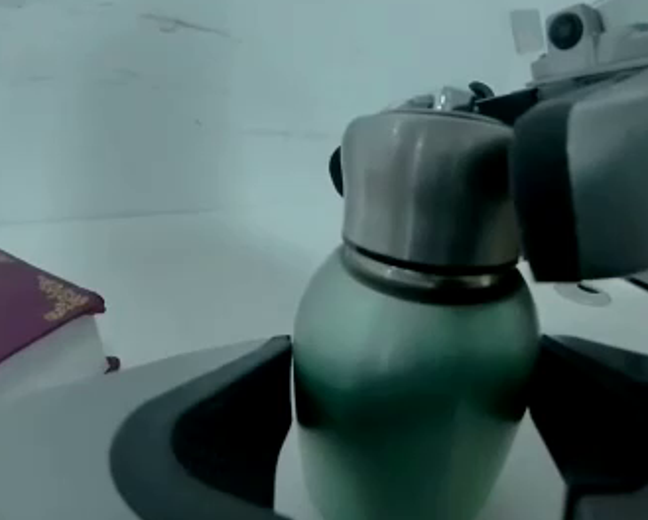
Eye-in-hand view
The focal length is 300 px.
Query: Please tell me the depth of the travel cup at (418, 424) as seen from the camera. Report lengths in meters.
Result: 0.084 meters
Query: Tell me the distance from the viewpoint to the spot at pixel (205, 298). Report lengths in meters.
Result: 0.261 meters
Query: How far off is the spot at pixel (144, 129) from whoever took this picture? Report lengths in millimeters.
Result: 402 millimeters
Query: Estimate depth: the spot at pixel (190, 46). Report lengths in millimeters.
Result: 387 millimeters
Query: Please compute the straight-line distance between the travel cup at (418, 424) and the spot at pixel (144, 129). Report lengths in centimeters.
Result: 48.8 centimeters
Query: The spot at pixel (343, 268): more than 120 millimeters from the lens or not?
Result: no
